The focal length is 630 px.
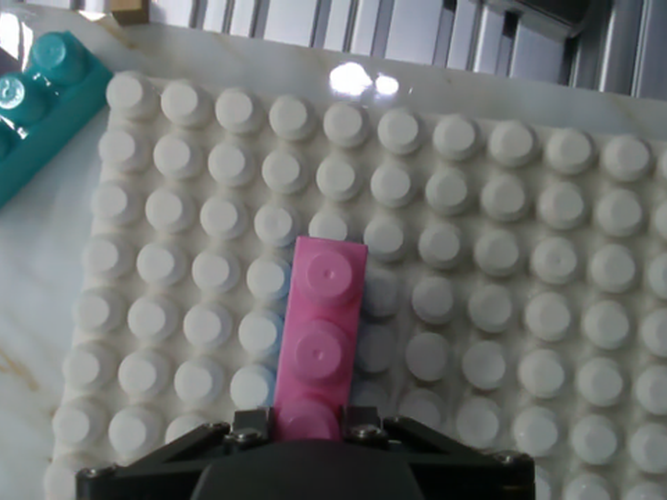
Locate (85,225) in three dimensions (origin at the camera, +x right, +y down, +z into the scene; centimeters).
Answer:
(-15.7, -1.5, 39.5)

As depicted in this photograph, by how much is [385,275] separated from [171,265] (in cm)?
12.1

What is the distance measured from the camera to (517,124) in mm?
355

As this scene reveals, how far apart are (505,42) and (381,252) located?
0.542ft

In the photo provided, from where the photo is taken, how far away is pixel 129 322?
0.354 metres

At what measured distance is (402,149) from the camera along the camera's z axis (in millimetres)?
358

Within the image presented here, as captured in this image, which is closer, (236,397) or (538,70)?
(236,397)

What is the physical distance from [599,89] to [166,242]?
11.26 inches

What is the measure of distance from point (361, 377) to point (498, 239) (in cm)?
10.9

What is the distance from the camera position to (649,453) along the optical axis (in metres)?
0.345

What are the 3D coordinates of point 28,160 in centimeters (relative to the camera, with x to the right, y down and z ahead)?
(-18.5, -5.4, 37.7)

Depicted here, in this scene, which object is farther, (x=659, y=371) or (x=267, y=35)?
(x=267, y=35)

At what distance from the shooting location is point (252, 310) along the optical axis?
1.178 feet

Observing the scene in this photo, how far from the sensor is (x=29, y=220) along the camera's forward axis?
0.395m

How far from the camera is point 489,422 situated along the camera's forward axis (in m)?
0.347

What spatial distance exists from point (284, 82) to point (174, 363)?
0.613 ft

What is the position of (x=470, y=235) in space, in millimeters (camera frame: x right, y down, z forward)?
(78, -8, 360)

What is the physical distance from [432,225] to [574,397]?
4.83 inches

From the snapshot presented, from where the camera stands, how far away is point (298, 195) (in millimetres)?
363

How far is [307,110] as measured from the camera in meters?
0.357

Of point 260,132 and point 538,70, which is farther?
point 538,70
